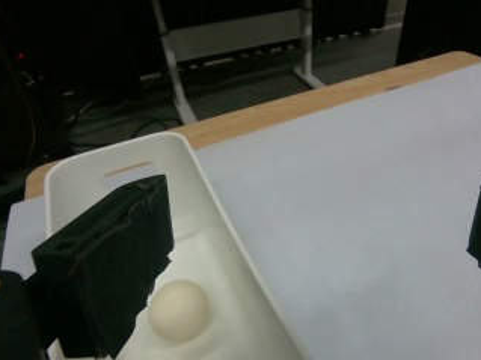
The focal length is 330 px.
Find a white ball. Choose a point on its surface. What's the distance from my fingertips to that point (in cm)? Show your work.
Where the fingertips would meet: pixel (318, 201), depth ≈ 11.4 cm
White ball: pixel (178, 306), depth ≈ 22.1 cm
Forward = object depth - fingertip depth = 22.1 - 11.4 = 10.7 cm
Right of the fingertips ≈ -8.6 cm
Down from the fingertips ≈ 7.8 cm
Straight-line distance = √(forward² + right² + down²) = √(10.7² + (-8.6)² + 7.8²) = 15.8 cm
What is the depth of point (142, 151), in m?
0.261
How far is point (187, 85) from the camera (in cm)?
195.7
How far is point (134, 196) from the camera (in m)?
0.078
